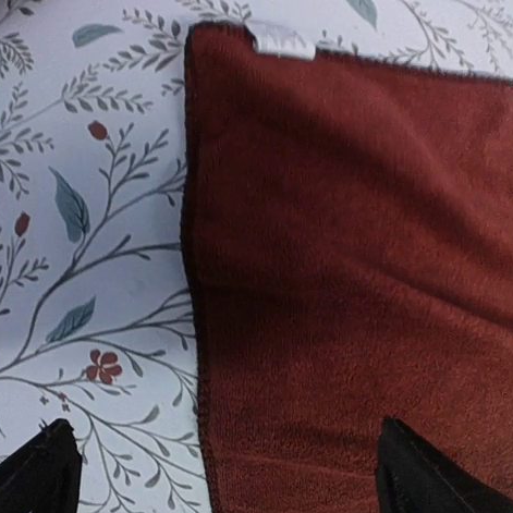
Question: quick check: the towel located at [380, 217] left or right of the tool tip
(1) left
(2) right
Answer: 2

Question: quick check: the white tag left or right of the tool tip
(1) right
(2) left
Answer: 1

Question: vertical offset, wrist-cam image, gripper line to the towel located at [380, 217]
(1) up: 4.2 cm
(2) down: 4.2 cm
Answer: 1

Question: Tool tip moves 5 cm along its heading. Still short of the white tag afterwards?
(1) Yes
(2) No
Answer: 1

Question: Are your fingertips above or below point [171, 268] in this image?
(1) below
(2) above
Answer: 1

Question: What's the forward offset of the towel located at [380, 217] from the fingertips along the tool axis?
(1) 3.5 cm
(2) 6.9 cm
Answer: 2

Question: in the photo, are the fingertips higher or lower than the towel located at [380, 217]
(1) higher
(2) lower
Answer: 2

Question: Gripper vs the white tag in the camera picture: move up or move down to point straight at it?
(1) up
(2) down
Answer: 1

